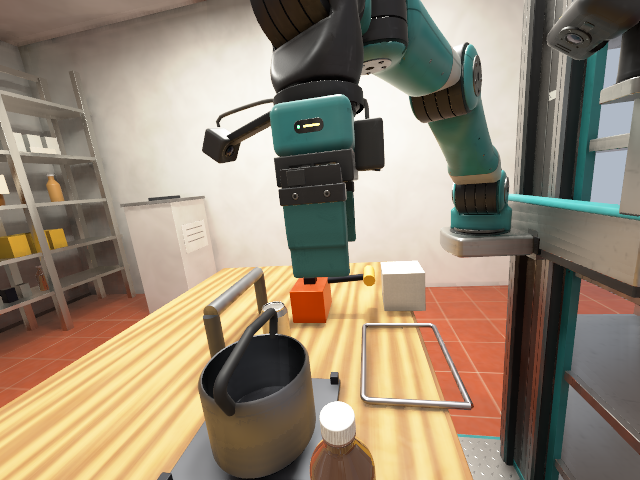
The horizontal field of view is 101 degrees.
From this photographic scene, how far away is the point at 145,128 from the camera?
9.368 feet

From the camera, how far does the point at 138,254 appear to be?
2.569 metres

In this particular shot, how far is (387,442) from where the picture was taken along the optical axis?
410 mm

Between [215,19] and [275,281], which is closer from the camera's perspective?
[275,281]

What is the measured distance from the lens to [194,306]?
38.71 inches

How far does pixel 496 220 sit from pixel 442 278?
2213mm

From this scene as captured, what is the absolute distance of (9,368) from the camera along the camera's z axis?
6.597 feet

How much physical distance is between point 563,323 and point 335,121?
2.516 feet

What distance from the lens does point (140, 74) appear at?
107.67 inches

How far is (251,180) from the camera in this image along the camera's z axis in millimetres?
2786

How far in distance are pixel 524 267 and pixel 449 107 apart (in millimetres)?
590

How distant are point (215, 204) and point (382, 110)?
1.952 m

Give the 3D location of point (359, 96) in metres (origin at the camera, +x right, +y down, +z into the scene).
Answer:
(0.028, -0.103, 0.190)

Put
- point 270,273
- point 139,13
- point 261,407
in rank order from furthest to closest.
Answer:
point 139,13 > point 270,273 > point 261,407

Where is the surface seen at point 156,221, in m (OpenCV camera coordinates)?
(-1.509, -0.171, 2.455)

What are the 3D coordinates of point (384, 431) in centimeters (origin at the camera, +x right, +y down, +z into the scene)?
(10.4, 30.8, 42.8)

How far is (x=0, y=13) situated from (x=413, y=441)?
4.304m

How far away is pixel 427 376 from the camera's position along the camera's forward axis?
53.5 cm

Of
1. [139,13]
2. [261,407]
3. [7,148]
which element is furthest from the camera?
[139,13]

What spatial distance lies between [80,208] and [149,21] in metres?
2.167

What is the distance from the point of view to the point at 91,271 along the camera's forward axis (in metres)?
3.081

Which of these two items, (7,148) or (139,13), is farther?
(139,13)

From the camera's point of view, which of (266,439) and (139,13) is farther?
(139,13)
